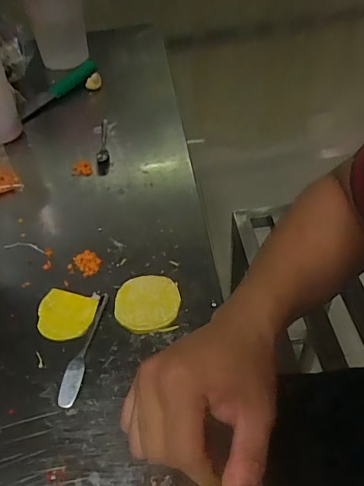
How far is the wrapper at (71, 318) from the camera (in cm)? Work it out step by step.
Endpoints: (37, 311), (96, 311)
Real span ≈ 6.4 cm
Span in pixels = 96 - 37 = 59 px
Focal length ≈ 450 px
Distance from the camera = focal length × real span / span in pixels = 450 × 6.4 / 59 = 48.8 cm
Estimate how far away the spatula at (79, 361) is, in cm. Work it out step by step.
Endpoints: (102, 294), (65, 410)
Real span ≈ 12.5 cm
Span in pixels = √((102 - 65)² + (410 - 294)²) = 122 px
Distance from the camera = focal length × real span / span in pixels = 450 × 12.5 / 122 = 46.1 cm
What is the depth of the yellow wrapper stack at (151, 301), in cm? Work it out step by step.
Endpoints: (114, 304), (180, 304)
Real span ≈ 7.3 cm
Span in pixels = 180 - 114 = 66 px
Distance from the camera = focal length × real span / span in pixels = 450 × 7.3 / 66 = 49.8 cm
